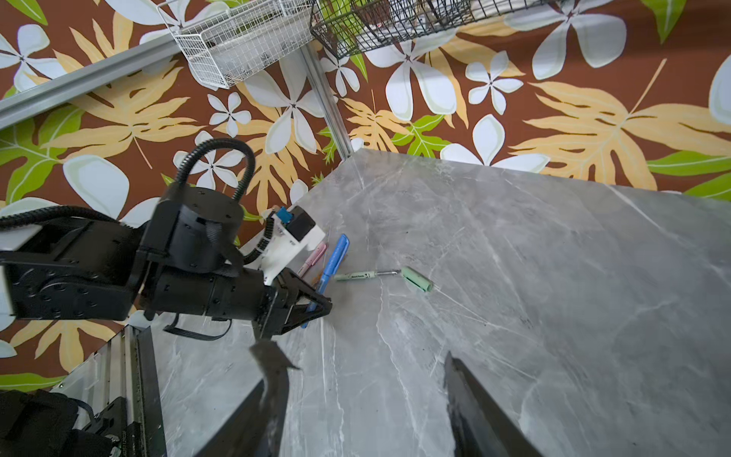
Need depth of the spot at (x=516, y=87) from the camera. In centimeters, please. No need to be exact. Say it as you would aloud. forty-three centimetres
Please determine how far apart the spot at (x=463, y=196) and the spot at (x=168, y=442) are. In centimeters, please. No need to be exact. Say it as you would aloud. sixty-one centimetres
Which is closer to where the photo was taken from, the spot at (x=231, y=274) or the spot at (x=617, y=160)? the spot at (x=231, y=274)
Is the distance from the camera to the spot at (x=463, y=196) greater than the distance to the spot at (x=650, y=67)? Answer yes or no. yes
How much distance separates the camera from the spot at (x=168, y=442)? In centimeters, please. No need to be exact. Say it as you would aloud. thirty-seven centimetres
